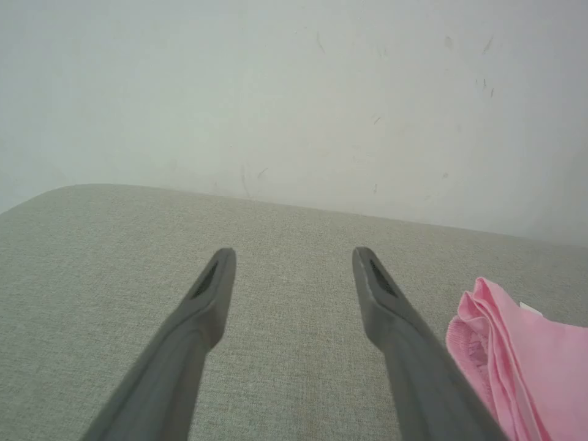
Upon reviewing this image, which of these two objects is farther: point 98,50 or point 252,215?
point 98,50

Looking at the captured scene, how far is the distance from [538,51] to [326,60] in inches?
13.38

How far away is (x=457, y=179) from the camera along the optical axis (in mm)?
569

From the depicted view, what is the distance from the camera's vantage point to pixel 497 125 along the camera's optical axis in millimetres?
510

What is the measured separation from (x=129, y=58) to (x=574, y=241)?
95.3cm

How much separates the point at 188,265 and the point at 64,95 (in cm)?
50.7

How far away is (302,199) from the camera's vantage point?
0.624 m

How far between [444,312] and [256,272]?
17.8 cm

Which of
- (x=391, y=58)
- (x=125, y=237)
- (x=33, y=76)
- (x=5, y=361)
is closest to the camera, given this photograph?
(x=5, y=361)

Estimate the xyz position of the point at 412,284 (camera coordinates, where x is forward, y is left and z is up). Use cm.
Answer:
(30.1, -11.9, -6.5)

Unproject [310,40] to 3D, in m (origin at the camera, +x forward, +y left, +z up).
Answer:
(0.477, -0.027, 0.291)

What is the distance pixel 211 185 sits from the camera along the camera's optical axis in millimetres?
631

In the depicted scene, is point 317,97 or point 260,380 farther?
point 317,97

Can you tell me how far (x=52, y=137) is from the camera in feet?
2.010

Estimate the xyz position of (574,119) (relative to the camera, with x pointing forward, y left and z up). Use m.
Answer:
(0.489, -0.492, 0.178)

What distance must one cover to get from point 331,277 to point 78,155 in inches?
24.08

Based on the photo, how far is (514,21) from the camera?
42.9 cm

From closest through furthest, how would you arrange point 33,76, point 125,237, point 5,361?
point 5,361
point 125,237
point 33,76

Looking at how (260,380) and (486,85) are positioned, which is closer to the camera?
(260,380)

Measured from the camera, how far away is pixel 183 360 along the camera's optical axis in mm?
68

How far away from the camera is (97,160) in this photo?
629mm

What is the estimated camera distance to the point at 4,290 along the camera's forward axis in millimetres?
259

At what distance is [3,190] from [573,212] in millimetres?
1246
